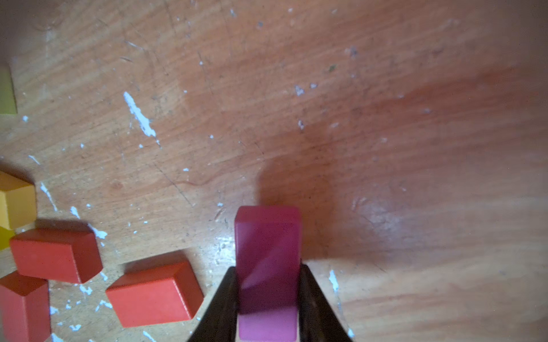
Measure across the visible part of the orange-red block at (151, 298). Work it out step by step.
Physical size ≈ 5.9 cm
Opposite edges: (112, 307), (200, 287)
Apparent size = √((200 - 112)² + (307 - 287)²) = 90 px
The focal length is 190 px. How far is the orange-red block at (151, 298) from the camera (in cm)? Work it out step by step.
Depth = focal length · physical size / apparent size = 190 · 5.9 / 90 = 12.5 cm
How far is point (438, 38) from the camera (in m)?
0.08
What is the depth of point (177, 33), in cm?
9.8
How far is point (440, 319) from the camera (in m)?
0.10
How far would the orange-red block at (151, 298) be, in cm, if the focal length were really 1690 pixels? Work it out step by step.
Depth = focal length · physical size / apparent size = 1690 · 5.9 / 90 = 110.8 cm
